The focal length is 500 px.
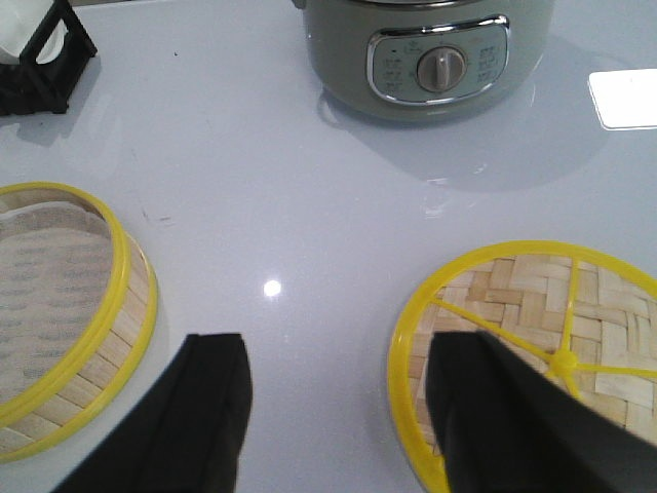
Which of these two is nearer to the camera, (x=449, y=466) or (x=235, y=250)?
(x=449, y=466)

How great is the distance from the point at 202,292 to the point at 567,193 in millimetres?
331

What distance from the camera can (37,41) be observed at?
55.9 cm

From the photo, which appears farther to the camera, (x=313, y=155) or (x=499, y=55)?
(x=313, y=155)

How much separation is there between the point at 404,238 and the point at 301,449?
19.1 centimetres

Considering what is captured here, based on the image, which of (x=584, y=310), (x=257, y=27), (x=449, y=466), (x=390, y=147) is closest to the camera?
(x=449, y=466)

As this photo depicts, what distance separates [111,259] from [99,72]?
1.079 ft

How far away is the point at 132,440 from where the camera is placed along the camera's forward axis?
77mm

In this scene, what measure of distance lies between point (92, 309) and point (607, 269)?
39.5 cm

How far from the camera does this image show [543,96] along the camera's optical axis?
1.711 ft

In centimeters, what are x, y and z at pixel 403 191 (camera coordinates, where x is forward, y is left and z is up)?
(47.3, -7.4, 4.0)

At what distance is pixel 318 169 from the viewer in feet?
1.649

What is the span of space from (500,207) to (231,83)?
13.45 inches

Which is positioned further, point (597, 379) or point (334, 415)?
point (334, 415)

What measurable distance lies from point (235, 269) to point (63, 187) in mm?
163

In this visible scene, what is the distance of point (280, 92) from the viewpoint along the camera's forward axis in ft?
1.895

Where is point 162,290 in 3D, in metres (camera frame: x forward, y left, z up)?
(0.444, 0.142, -0.049)

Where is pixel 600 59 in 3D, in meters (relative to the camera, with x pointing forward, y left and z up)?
(0.542, -0.292, 0.186)

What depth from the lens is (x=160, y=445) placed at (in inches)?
3.01

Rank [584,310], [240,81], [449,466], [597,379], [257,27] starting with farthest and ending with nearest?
[257,27] > [240,81] > [584,310] > [597,379] > [449,466]

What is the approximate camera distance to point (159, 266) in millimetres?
459

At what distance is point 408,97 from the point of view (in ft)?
1.502

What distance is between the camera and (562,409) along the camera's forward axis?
78 millimetres
